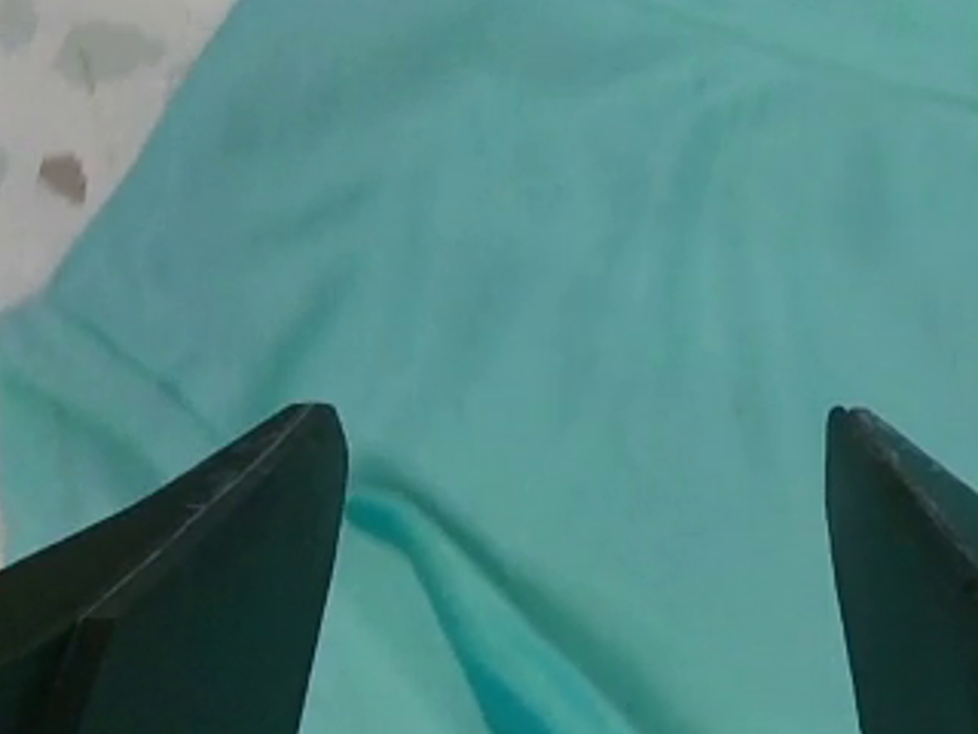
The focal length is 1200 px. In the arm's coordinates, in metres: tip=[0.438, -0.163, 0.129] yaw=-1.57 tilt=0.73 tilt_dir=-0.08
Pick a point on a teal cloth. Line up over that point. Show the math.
Teal cloth: pixel (738, 71)
Going straight down, the gripper lands at: (565, 287)
Offset right in the picture ~ 0.037 m
Offset up in the picture ~ 0.046 m
Picture right, in the arm's axes = (cos(yaw), sin(yaw)) = (cos(-1.57), sin(-1.57)) = (0.001, -1.000)
Picture up, in the arm's axes = (-sin(yaw), cos(yaw)) = (1.000, 0.001)
Move = offset right * picture right + offset up * picture up = 0.037 * (0.001, -1.000) + 0.046 * (1.000, 0.001) = (0.046, -0.037) m
New position = tip + move = (0.438, -0.163) + (0.046, -0.037) = (0.484, -0.200) m
Distance to move = sqrt(0.046**2 + (-0.037)**2) = 0.059 m
Lined up to begin with (within 0.02 m)? 0.059 >= 0.02, so no
